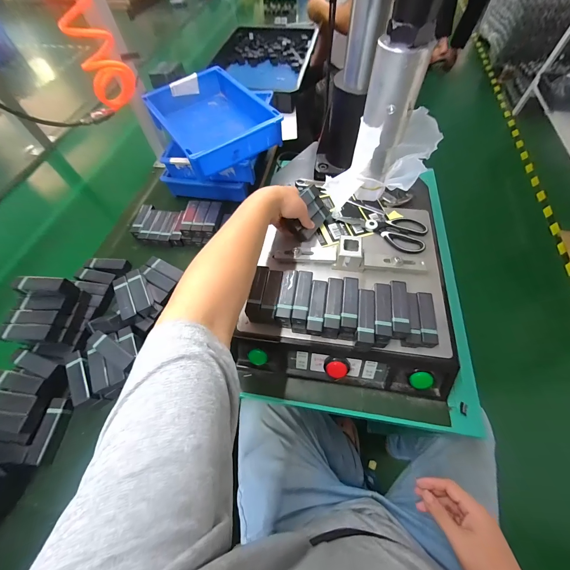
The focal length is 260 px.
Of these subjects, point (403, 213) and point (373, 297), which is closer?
point (373, 297)

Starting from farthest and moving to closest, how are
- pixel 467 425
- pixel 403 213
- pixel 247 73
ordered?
pixel 247 73 → pixel 403 213 → pixel 467 425

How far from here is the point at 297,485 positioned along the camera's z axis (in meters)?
0.48

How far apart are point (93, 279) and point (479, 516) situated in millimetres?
772

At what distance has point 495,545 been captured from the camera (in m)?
0.34

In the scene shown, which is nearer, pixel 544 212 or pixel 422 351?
pixel 422 351

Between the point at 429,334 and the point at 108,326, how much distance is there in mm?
534

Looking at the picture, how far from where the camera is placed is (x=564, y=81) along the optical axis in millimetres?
1559

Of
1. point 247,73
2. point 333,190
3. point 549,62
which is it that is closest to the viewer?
point 333,190

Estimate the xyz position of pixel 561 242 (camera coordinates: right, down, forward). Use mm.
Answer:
(1531, -236, 1424)

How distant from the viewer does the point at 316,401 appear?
0.47m

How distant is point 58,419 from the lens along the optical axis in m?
0.41

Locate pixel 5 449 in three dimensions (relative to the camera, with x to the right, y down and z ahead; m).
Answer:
(-0.400, 0.235, 0.368)

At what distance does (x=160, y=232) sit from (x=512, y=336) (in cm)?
206.8

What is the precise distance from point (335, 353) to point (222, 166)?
0.43 meters

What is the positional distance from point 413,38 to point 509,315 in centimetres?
202.5

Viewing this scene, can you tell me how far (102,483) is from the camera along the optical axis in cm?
14.3

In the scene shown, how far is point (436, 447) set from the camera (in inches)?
22.87

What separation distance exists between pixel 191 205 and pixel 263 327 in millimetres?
354

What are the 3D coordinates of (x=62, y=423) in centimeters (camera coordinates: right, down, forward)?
(-35.3, 21.9, 40.7)

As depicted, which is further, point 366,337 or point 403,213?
point 403,213

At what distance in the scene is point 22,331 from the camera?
42.4 centimetres

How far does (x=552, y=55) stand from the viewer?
1741 millimetres
